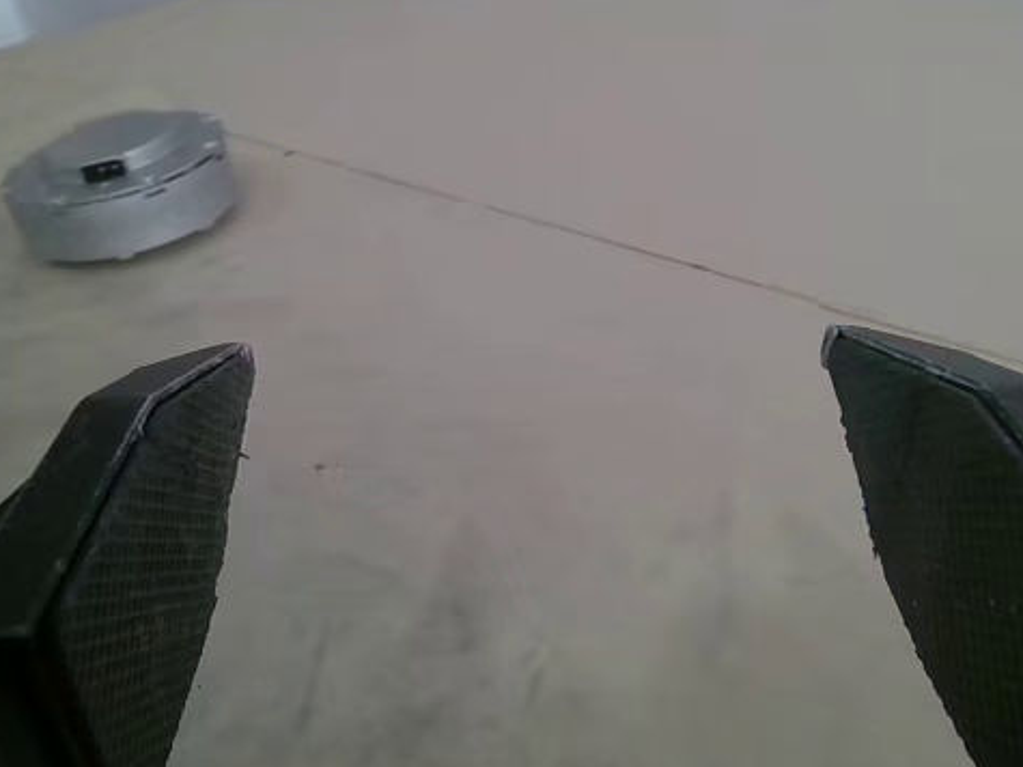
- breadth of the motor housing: 89 mm.
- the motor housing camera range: 326 mm.
